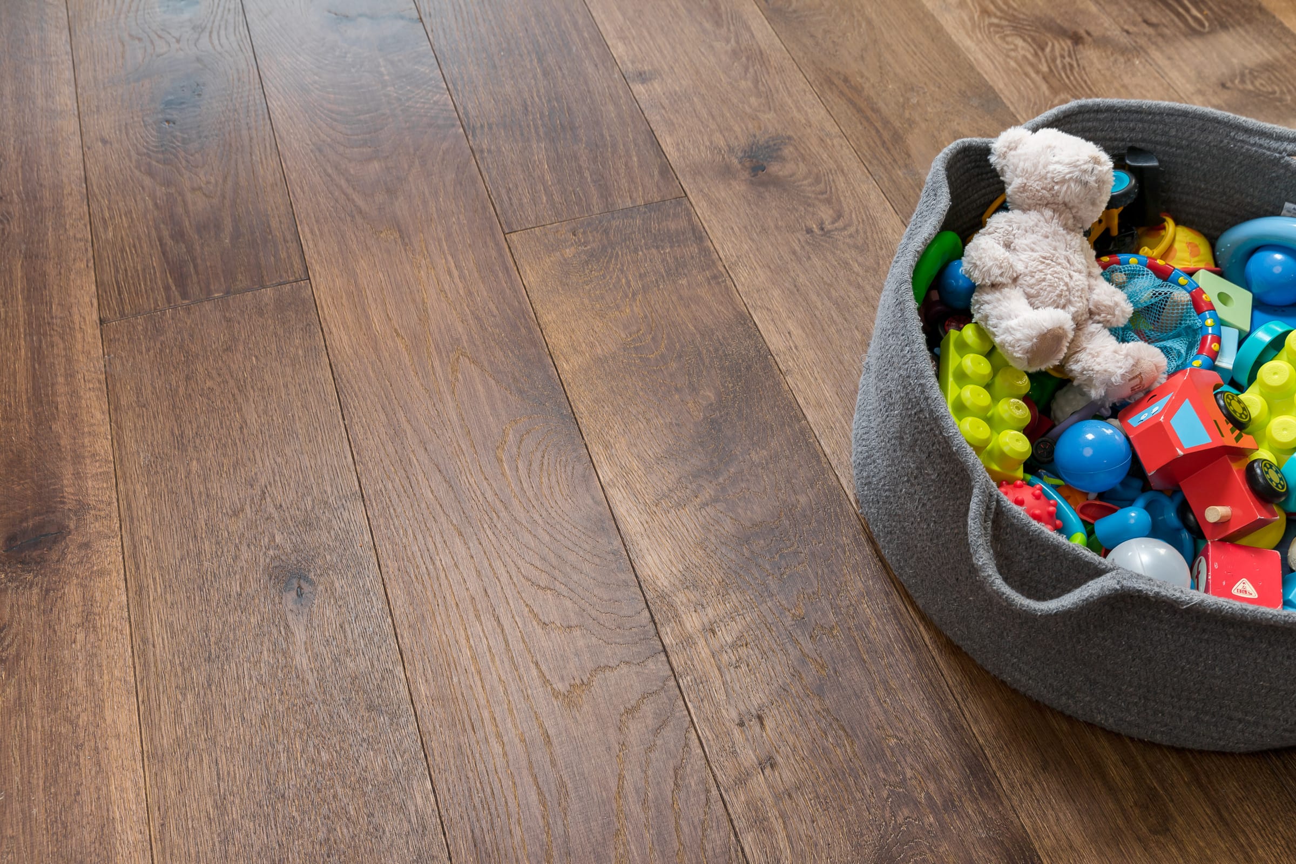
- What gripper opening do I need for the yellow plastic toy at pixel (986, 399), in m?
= 0.067
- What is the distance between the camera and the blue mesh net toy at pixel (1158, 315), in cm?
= 120.6
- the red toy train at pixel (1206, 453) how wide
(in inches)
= 3.5
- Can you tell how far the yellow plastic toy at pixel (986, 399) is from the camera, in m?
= 1.108
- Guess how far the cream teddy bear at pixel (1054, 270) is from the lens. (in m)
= 1.148
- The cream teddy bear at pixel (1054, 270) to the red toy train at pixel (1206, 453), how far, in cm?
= 19.1
